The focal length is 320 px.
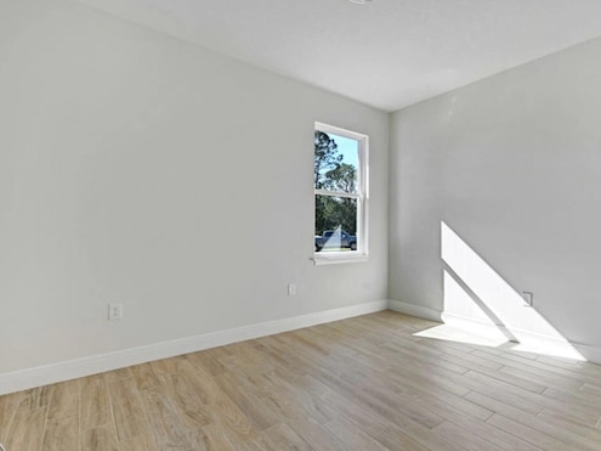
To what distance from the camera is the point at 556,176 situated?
2.62m

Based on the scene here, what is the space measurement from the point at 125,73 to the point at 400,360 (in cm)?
307

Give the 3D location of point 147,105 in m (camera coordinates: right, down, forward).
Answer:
(-1.17, -0.93, 2.70)

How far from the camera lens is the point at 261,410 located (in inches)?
73.5

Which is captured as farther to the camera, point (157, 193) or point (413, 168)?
point (413, 168)

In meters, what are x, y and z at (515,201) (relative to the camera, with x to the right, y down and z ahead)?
(2.05, -0.23, 2.90)

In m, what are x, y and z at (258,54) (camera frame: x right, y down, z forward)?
(-0.36, -1.52, 3.00)

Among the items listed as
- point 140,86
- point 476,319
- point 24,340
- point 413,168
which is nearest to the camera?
point 24,340

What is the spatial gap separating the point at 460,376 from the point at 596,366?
3.77 ft

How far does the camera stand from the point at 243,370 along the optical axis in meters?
2.42

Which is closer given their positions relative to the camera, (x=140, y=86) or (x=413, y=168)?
(x=140, y=86)

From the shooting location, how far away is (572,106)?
2545 mm

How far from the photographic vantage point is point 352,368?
239cm

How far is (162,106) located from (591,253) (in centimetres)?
366

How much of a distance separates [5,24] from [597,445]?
4095mm

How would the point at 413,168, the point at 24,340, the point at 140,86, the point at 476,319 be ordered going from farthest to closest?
the point at 413,168 → the point at 476,319 → the point at 140,86 → the point at 24,340

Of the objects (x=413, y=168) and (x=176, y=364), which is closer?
(x=176, y=364)

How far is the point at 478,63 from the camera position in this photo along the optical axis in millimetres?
2933

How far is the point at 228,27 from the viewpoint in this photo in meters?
2.64

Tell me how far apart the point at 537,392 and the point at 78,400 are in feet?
9.47

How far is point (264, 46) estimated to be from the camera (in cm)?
288

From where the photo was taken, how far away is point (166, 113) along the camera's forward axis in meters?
2.77

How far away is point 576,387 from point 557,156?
1.85 m
